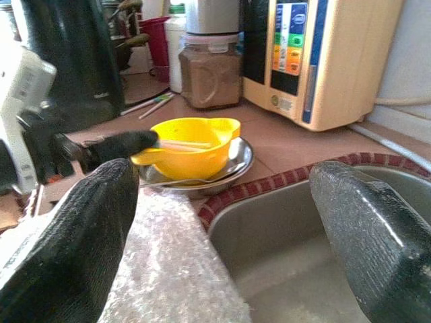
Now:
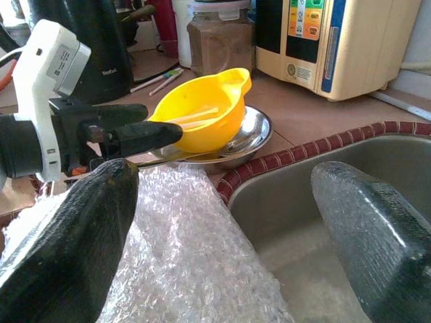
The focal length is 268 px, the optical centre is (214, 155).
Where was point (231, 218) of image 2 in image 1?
[210, 243]
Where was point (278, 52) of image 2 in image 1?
[263, 83]
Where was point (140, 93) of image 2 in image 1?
[130, 116]
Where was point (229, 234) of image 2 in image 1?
[206, 259]
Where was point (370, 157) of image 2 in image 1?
hidden
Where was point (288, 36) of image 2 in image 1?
[272, 69]
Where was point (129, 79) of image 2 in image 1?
[120, 102]
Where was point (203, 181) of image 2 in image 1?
[185, 206]
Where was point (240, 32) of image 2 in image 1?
[228, 63]
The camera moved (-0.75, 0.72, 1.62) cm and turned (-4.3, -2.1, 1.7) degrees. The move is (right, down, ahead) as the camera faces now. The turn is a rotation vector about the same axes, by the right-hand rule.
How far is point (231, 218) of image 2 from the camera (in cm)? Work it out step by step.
In image 1: (210, 243)
Lens distortion: small
Corrected for the turn = (210, 243) rotated by (4.3, 2.1, -1.7) degrees = (222, 221)
Disparity in x = 222 - 231 = -9 px, too small to triangulate
Depth by eye ≈ 22.9 cm
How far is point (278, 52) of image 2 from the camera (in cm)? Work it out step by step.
In image 1: (263, 83)
Lens distortion: small
Corrected for the turn = (263, 83) rotated by (4.3, 2.1, -1.7) degrees = (272, 59)
Disparity in y = 59 - 52 = 7 px, too small to triangulate
Depth by eye ≈ 47.4 cm
